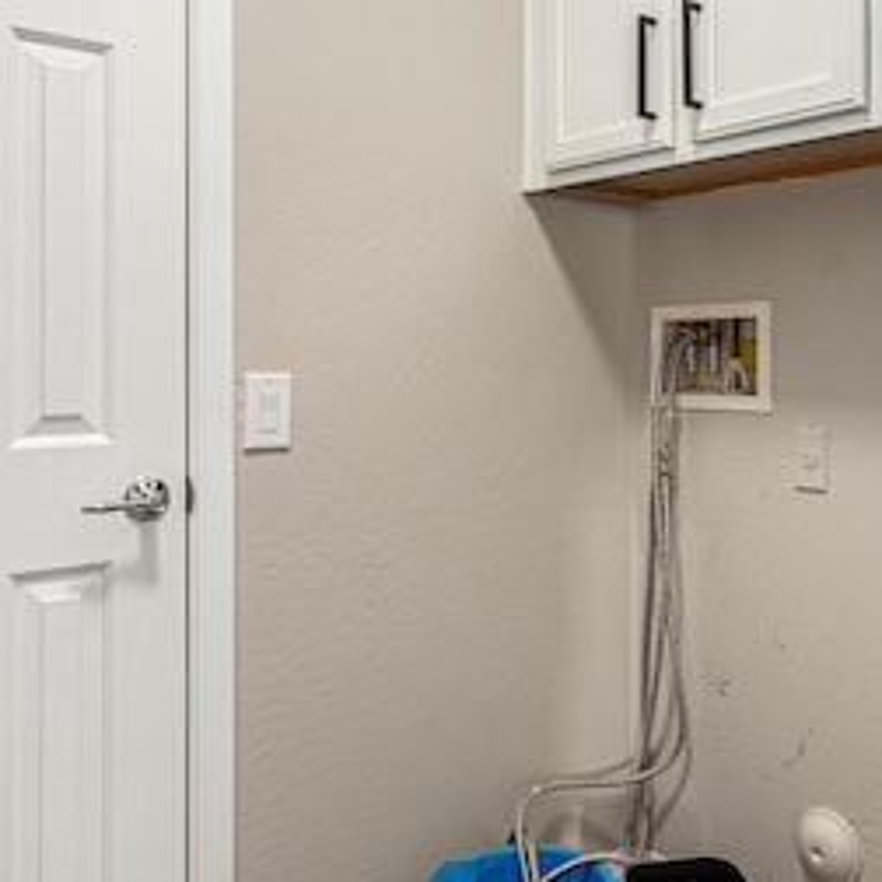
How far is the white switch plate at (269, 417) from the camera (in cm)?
180.5
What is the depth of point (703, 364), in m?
2.193
